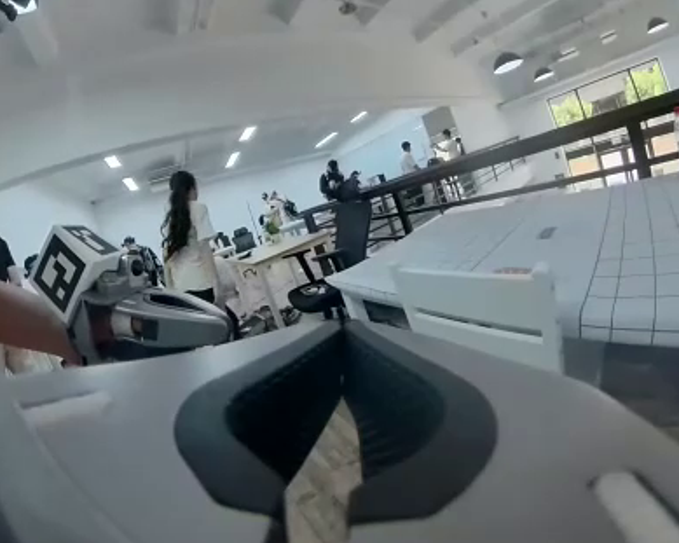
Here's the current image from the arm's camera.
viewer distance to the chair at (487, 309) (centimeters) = 45.7
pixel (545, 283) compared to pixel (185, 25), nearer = pixel (545, 283)
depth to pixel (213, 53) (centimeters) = 217.3
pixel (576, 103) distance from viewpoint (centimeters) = 340.8
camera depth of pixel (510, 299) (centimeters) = 40.5
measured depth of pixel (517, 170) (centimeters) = 451.7
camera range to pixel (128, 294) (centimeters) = 22.0
